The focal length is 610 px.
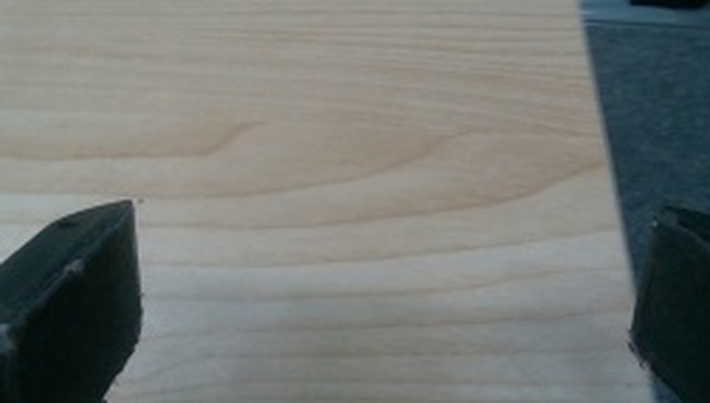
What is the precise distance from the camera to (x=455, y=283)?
136 mm

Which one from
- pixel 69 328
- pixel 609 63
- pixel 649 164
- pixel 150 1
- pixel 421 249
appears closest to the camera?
pixel 69 328

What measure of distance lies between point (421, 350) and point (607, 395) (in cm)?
3.6

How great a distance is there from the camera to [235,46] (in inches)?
7.53

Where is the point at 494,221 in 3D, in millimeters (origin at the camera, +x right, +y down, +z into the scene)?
(33, 5, 146)

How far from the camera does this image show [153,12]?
0.20m

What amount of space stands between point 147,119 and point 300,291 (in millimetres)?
74

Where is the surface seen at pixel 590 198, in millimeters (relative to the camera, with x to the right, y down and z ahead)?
(56, -1, 150)

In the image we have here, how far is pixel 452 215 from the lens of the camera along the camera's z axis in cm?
14.8

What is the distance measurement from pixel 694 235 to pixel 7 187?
15.6 cm

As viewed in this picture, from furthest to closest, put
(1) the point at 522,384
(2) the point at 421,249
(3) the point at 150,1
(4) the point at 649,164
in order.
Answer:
(4) the point at 649,164, (3) the point at 150,1, (2) the point at 421,249, (1) the point at 522,384

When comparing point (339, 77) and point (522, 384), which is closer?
point (522, 384)

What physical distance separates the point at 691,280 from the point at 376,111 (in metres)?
0.10

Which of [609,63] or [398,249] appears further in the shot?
[609,63]

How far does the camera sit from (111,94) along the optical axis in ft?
0.59

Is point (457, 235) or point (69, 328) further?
point (457, 235)

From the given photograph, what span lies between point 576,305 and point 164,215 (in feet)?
0.32

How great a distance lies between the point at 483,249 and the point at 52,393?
98mm

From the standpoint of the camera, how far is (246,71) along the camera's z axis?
183mm

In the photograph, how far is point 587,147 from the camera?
0.16 m

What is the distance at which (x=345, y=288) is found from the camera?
0.14m

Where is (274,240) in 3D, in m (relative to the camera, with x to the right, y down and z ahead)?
(-0.019, 0.009, 0.144)

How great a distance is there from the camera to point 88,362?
0.08 m
